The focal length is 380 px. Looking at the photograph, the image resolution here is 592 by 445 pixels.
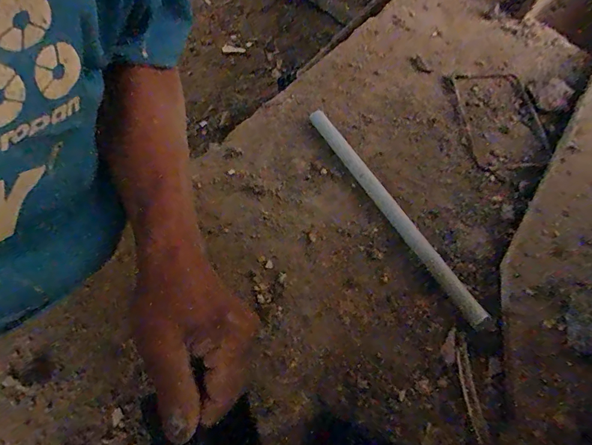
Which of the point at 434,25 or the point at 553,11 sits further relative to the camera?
the point at 553,11

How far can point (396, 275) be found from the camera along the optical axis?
1.249 ft

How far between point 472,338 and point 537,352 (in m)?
0.053

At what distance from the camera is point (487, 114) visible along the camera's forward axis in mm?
470

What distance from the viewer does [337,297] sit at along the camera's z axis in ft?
1.211

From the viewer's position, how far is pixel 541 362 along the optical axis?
0.333m

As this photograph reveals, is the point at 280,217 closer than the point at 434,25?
Yes

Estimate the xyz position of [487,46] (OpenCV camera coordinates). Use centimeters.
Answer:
(26.5, -24.3, 52.8)

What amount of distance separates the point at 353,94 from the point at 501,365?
335 mm

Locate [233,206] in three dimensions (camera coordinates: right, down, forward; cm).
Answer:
(-6.6, -1.7, 40.4)

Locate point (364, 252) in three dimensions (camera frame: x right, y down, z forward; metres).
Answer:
(0.070, 0.030, 0.390)

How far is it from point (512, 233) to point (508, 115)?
17.1cm

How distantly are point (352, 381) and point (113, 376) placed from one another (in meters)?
0.208

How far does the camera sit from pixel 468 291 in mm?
367

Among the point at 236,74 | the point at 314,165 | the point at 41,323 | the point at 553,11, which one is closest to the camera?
the point at 41,323

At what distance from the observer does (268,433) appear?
31.7cm

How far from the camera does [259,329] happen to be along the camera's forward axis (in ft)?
1.151

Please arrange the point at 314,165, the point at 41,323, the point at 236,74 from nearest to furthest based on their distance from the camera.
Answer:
1. the point at 41,323
2. the point at 314,165
3. the point at 236,74

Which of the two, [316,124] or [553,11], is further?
[553,11]

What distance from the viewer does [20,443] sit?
0.307 m

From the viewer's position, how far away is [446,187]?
16.90 inches

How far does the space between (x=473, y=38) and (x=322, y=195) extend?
32.4cm

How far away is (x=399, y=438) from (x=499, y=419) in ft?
0.282
